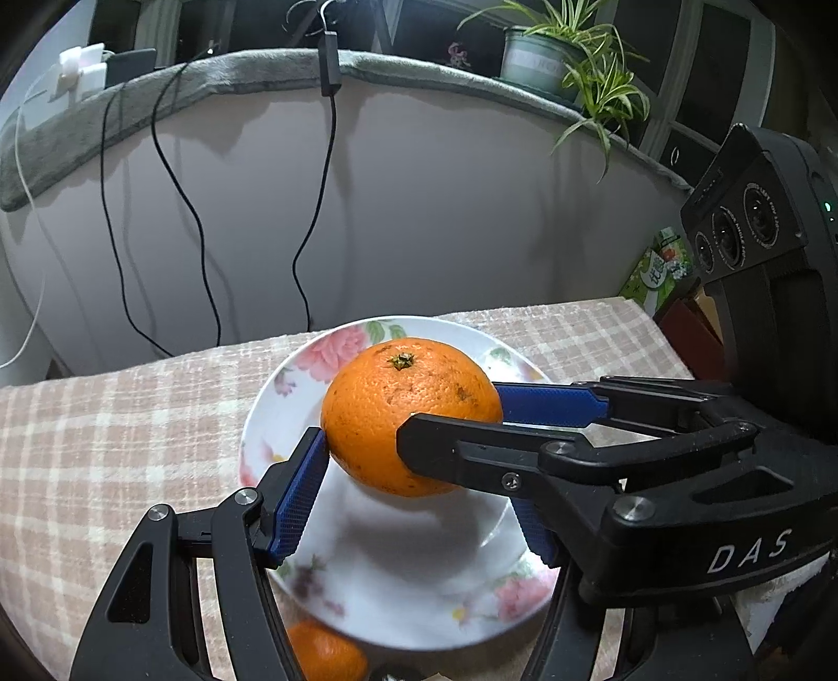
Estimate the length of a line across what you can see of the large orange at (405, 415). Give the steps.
True size ≈ 6.1 cm
Edge pixels: (360, 481), (453, 348)
Size in the image = √((453 - 360)² + (481 - 348)²) = 162 px
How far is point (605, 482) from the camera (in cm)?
5.1
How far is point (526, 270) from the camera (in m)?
0.52
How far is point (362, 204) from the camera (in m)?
0.34
